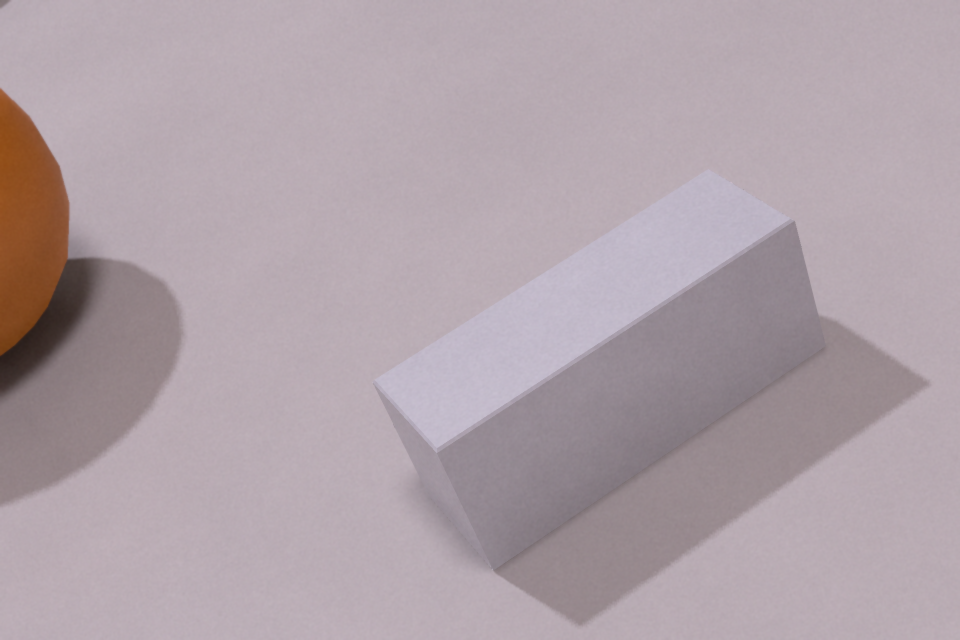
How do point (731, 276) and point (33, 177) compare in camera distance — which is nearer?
point (731, 276)

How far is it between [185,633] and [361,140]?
0.150 metres

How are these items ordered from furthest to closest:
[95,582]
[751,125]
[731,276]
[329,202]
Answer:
[329,202] > [751,125] > [95,582] > [731,276]

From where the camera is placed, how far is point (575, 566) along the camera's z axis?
25.3cm

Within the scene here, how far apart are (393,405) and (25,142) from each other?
0.129 metres

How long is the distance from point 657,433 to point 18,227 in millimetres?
149

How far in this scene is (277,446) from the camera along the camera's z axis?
0.301 m

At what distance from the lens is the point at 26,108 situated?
0.459 metres

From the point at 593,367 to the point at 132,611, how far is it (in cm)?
9.7

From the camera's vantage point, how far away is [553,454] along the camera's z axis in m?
0.252

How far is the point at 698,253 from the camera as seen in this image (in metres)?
0.256

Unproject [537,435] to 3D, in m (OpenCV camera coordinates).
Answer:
(0.009, 0.019, 0.249)

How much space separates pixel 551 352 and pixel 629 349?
0.013 metres

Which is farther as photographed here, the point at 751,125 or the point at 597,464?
the point at 751,125

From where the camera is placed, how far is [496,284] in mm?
318

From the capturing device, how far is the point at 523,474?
0.824ft

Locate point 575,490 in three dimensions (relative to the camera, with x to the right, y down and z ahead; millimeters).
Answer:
(16, 28, 258)

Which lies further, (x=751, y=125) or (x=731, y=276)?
(x=751, y=125)

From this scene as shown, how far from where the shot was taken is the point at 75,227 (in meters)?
0.394

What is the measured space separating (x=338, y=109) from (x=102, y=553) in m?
0.146

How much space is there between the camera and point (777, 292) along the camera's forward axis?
26.1cm

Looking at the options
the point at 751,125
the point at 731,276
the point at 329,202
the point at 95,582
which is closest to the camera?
the point at 731,276

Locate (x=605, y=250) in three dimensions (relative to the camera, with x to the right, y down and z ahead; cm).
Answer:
(2.1, -1.2, 26.5)
